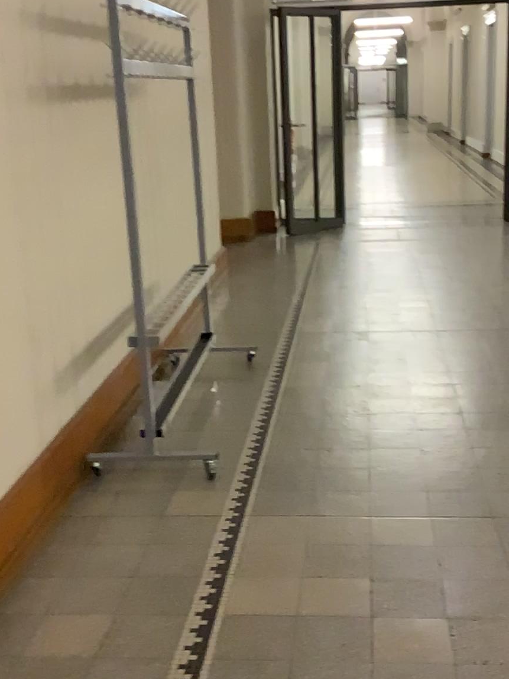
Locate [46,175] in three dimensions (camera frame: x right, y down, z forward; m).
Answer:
(-0.73, -0.58, 3.34)

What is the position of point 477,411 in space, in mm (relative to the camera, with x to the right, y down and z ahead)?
(952, 306, 4031)

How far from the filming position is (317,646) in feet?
8.03

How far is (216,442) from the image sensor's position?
3.84 m

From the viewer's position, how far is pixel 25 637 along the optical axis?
256cm

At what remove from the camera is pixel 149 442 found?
147 inches

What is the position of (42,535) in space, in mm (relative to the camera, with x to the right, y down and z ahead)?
(-686, 634, 3124)

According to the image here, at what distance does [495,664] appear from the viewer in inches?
91.7

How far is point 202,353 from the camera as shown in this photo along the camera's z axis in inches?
197

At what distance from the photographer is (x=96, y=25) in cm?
385

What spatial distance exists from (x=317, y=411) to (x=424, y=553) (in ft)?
4.36

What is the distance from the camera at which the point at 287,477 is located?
11.4 ft

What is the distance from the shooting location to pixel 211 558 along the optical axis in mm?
2927
